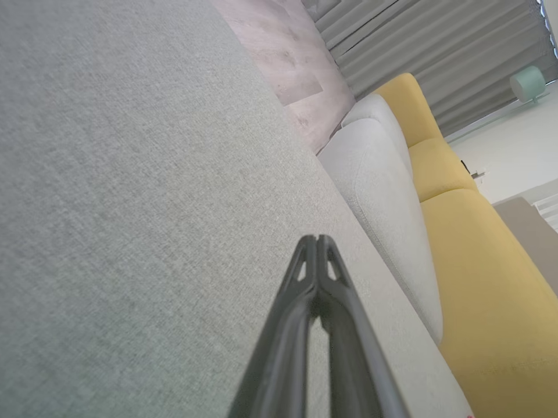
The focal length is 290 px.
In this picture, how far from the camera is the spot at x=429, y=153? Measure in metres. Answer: 2.10 m
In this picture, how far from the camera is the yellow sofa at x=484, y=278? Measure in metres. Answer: 0.87 m
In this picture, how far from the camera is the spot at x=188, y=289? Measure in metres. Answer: 0.16 m
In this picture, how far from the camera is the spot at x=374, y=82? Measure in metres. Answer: 3.20 m
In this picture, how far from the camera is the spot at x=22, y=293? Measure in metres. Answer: 0.11 m
